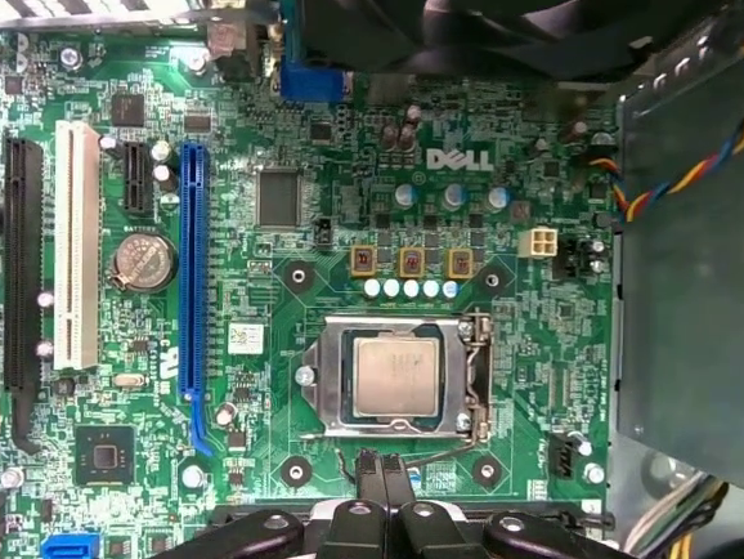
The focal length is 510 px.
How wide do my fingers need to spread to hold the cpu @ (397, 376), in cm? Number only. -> 3.2
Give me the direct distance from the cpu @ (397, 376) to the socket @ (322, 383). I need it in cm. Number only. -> 2.9
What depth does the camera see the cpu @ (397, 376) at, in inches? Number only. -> 7.6
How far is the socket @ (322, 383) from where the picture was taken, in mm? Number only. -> 195
